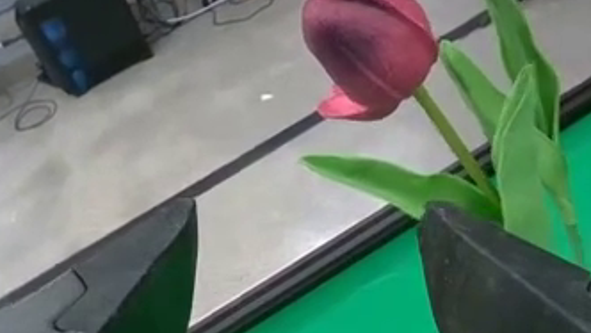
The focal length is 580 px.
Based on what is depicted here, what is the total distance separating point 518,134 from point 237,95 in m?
2.032

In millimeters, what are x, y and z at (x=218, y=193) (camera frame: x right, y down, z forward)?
(-249, 83, 1820)

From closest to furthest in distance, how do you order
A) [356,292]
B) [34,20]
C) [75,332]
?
[75,332]
[356,292]
[34,20]

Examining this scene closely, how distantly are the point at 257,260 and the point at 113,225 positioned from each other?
1.872ft

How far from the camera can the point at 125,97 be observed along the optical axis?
243.9cm

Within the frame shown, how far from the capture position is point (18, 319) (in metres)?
0.061

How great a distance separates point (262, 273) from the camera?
5.032 feet

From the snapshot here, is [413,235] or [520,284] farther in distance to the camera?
[413,235]

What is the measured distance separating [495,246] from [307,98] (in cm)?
196.0

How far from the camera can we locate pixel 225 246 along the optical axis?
5.402 feet

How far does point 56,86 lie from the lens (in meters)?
2.723

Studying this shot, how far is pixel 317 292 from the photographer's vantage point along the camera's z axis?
0.471 metres

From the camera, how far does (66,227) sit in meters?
1.915

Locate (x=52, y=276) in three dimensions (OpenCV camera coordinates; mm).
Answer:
(-764, 347, 1765)

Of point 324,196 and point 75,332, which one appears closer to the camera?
point 75,332

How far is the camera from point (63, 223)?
193.7 centimetres

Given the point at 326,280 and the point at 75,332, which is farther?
the point at 326,280

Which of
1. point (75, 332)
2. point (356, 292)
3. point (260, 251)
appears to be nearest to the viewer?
point (75, 332)

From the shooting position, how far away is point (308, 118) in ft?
6.397

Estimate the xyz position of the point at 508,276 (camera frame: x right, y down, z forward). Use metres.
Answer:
(0.027, 0.014, 0.077)

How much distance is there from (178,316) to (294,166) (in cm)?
170.9

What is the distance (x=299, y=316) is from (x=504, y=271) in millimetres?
395

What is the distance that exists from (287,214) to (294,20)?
1103 millimetres
